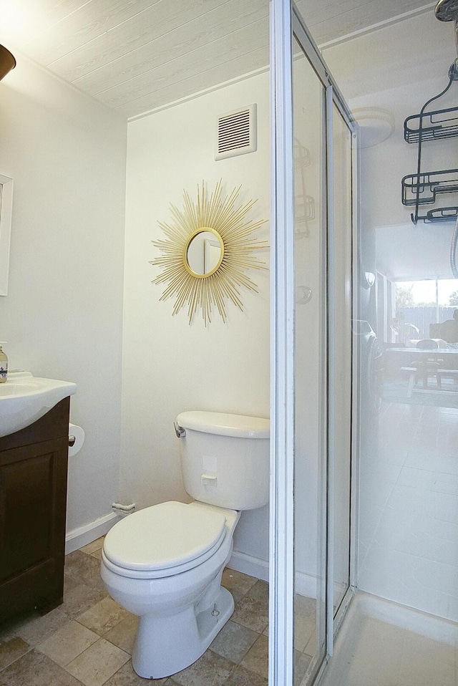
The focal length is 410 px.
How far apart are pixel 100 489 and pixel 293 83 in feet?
6.82

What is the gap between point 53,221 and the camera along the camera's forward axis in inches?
78.8

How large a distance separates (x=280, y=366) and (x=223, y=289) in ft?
3.72

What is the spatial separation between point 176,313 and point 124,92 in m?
1.17

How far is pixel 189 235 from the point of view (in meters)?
2.11

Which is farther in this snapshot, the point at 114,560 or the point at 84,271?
the point at 84,271

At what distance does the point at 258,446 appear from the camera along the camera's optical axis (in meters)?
1.67

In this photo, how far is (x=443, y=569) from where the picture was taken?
1.32 m

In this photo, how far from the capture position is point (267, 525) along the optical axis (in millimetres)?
1891

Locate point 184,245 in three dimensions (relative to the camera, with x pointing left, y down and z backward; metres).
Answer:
(0.23, -0.50, -2.12)

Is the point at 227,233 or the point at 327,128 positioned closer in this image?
the point at 327,128

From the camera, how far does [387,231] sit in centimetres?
140

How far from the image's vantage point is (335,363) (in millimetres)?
1321

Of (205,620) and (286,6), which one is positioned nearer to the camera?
(286,6)

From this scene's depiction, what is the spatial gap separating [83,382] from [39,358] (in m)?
0.28

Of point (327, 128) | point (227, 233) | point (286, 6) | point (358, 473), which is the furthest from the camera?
point (227, 233)

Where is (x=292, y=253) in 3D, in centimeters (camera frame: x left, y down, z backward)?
(-15, -21, -95)

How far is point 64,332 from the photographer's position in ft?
6.75

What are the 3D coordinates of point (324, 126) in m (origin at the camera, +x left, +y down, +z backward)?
(-0.28, -0.64, -1.22)

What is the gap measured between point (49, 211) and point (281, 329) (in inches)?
61.3

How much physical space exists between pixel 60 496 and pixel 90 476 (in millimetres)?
527

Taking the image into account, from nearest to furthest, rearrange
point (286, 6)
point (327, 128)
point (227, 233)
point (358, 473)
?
point (286, 6) → point (327, 128) → point (358, 473) → point (227, 233)

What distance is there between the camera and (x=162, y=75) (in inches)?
78.2
